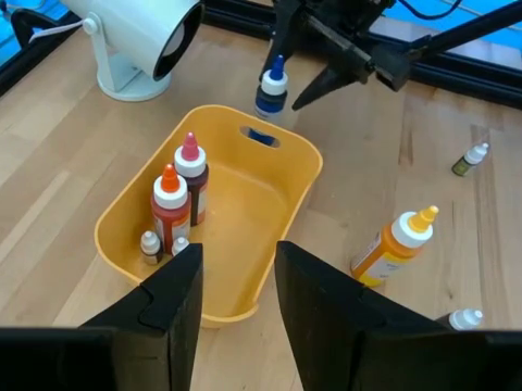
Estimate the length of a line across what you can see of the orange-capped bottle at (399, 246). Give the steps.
True span: about 3.3 cm
Edge pixels: (382, 229), (411, 258)
Span in pixels = sqrt((411 - 382)^2 + (258 - 229)^2) = 41 px
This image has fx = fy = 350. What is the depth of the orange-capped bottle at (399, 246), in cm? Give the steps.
Depth = focal length * true span / span in pixels = 350 * 3.3 / 41 = 28.2 cm
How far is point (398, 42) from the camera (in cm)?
57.2
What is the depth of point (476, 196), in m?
0.428
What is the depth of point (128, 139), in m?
0.444
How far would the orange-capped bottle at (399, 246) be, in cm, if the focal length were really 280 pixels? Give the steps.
Depth = focal length * true span / span in pixels = 280 * 3.3 / 41 = 22.5 cm
